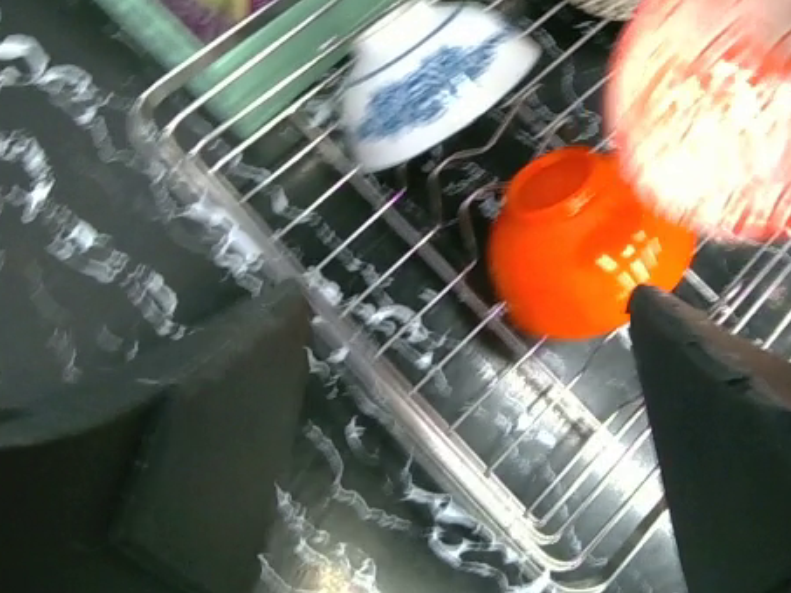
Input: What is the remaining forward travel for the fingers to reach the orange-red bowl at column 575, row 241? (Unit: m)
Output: 0.119m.
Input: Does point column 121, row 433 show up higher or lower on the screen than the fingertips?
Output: Point column 121, row 433 is lower in the photo.
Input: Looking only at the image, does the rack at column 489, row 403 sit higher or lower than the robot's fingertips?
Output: In the image, the rack at column 489, row 403 appears lower than the robot's fingertips.
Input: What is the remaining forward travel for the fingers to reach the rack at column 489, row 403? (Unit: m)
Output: 0.093m.
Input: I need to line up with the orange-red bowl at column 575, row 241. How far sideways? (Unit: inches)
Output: 1.9in to the right, roughly.
